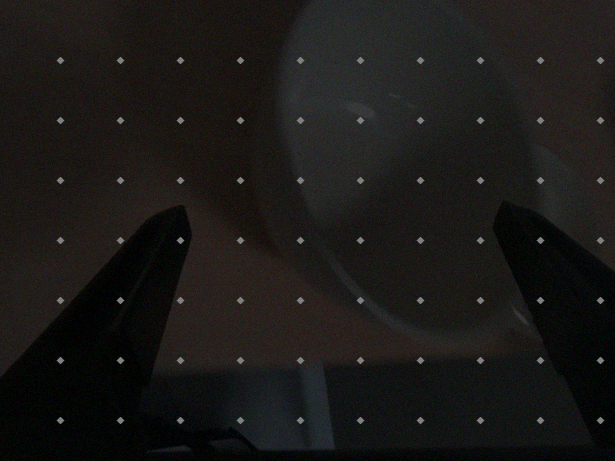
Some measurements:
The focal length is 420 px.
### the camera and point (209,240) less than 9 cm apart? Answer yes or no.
no

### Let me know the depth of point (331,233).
20.8 cm

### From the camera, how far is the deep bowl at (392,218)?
21.7 cm

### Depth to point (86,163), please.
15.3 cm

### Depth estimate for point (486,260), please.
18.7 cm

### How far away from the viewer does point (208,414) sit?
91.7 cm

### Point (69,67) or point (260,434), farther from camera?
point (260,434)

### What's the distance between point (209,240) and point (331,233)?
6.2 cm

